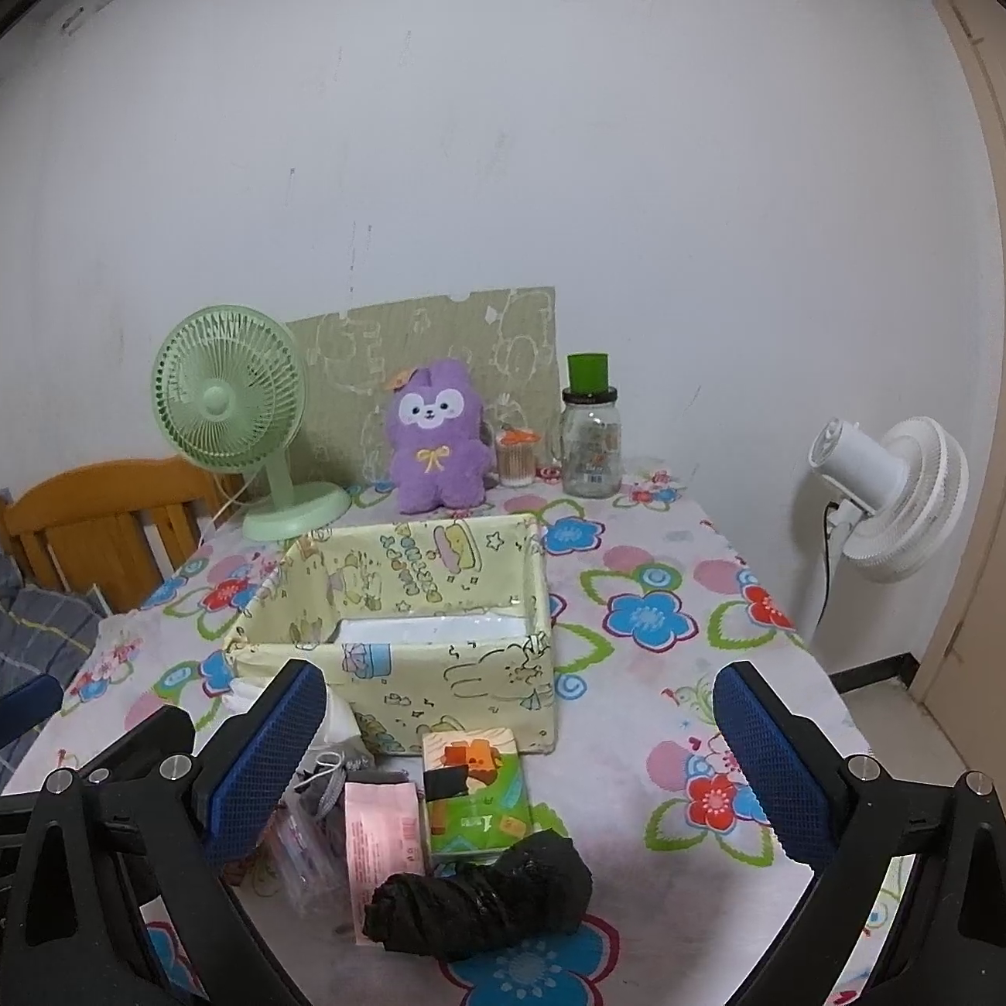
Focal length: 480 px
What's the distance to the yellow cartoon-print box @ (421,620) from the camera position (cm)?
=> Maybe 39.3 cm.
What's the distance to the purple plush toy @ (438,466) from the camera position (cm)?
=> Maybe 60.5 cm.
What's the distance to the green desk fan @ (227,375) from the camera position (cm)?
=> Maybe 45.5 cm.
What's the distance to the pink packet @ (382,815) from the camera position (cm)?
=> Maybe 20.8 cm.
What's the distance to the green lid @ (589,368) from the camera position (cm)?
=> Maybe 55.8 cm.
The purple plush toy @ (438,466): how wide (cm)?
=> That'd be about 12.3 cm.
